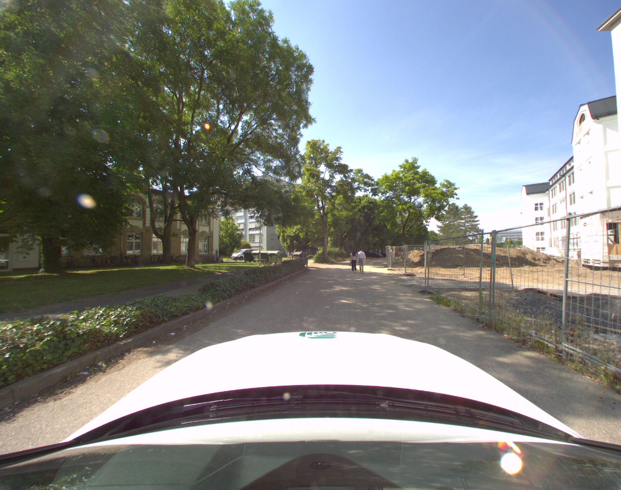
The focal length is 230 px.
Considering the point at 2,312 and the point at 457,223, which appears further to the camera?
the point at 457,223

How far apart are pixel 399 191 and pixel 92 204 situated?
29104 mm

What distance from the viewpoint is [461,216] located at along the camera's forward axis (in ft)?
244

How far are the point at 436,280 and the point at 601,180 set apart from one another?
105 ft

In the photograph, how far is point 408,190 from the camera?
2726cm

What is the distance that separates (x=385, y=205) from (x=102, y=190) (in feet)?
82.0

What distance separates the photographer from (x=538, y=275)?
1425cm

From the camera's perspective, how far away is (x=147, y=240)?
23.7 m

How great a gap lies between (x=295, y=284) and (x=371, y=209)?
1193 inches

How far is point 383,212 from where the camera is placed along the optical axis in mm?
27376

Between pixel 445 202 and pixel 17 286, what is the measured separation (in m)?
29.7

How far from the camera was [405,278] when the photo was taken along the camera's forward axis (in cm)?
1356

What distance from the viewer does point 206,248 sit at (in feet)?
96.7

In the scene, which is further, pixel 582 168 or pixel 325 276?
pixel 582 168

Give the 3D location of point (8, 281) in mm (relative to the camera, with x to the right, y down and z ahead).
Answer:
(-13589, 1657, 10325)

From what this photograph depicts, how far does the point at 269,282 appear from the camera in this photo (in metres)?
9.83

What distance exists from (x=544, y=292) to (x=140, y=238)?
29792 millimetres

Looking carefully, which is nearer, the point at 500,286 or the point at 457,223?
the point at 500,286

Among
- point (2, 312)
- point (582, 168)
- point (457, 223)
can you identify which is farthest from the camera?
point (457, 223)

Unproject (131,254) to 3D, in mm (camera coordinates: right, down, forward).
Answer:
(-17972, 1061, 22771)

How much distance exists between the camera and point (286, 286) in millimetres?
9863

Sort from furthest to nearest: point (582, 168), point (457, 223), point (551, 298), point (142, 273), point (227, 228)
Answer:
point (457, 223) → point (227, 228) → point (582, 168) → point (142, 273) → point (551, 298)

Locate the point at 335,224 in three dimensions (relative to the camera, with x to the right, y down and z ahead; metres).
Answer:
(2.57, -2.43, 29.36)
